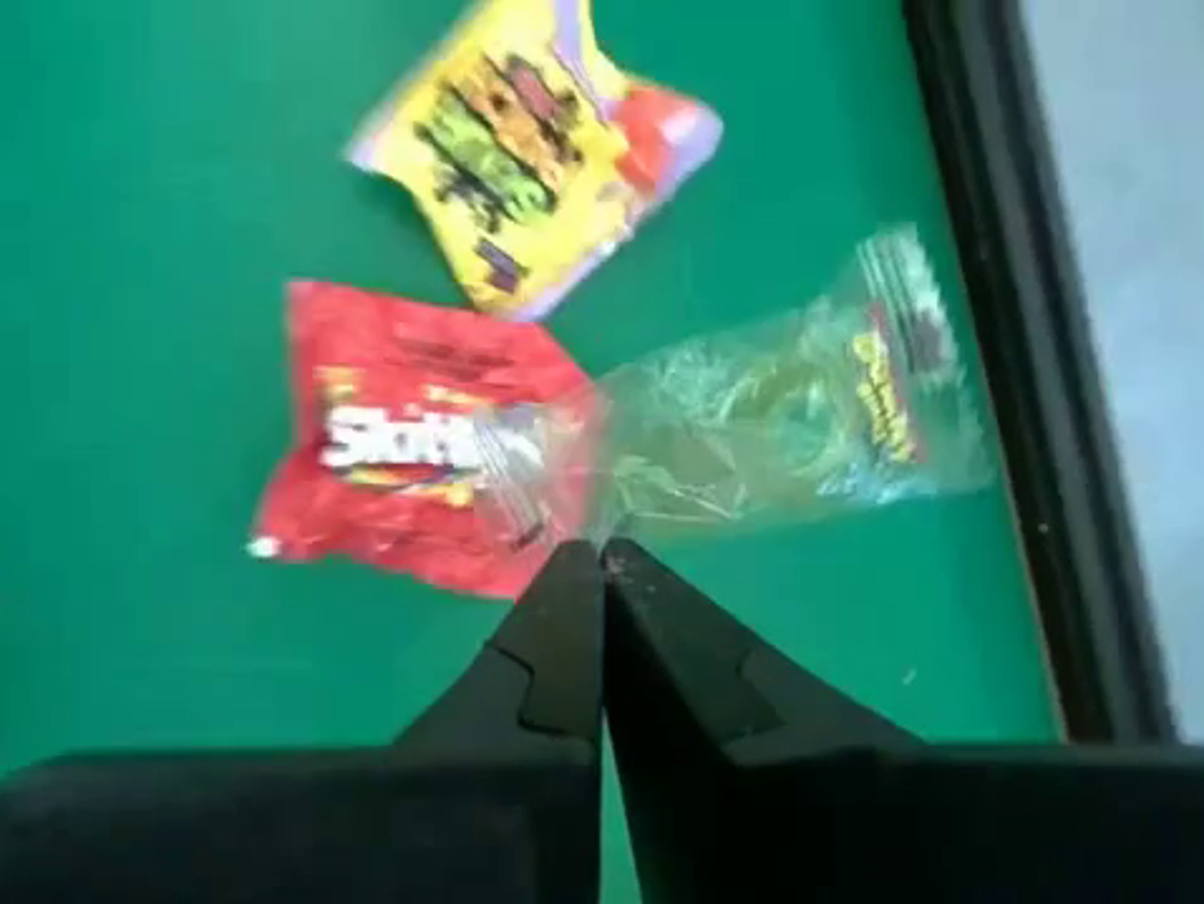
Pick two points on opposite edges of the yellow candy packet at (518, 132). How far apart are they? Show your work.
True size ≈ 6.2 cm
Endpoints: (436, 50), (623, 237)
Size in the image = √((623 - 436)² + (237 - 50)²) = 264 px
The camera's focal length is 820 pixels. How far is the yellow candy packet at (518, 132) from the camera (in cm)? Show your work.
Depth = focal length · true size / size in the image = 820 · 6.2 / 264 = 19.3 cm
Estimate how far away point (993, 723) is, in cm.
23.5
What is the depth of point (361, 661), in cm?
21.0
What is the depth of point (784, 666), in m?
0.071
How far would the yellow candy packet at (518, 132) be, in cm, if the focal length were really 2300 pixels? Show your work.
Depth = focal length · true size / size in the image = 2300 · 6.2 / 264 = 54.0 cm
